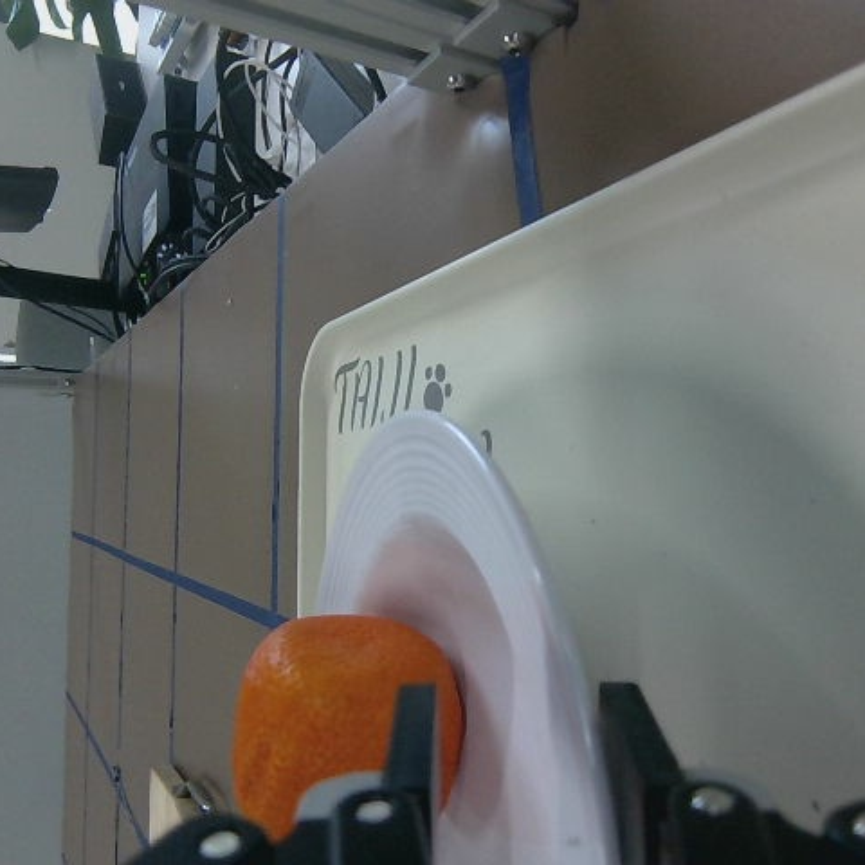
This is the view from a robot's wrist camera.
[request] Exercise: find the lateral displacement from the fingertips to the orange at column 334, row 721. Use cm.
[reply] left by 4.1 cm
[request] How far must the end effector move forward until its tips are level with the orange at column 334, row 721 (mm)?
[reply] 44 mm
